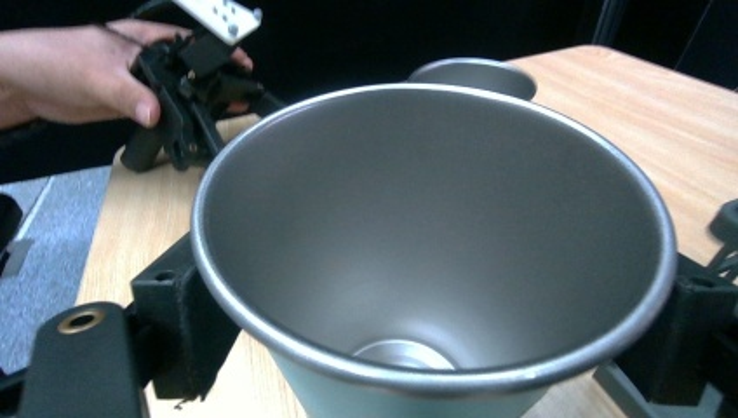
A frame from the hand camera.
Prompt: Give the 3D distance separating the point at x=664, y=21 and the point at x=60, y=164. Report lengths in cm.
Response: 187.9cm.

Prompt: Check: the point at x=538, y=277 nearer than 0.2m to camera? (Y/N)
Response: Y.

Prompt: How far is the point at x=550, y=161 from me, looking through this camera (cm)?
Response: 9.5cm.

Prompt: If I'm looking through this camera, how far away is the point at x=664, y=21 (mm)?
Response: 1103mm.

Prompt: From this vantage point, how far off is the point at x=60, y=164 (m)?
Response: 1.174m.

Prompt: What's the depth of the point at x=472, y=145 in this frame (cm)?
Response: 10.9cm.

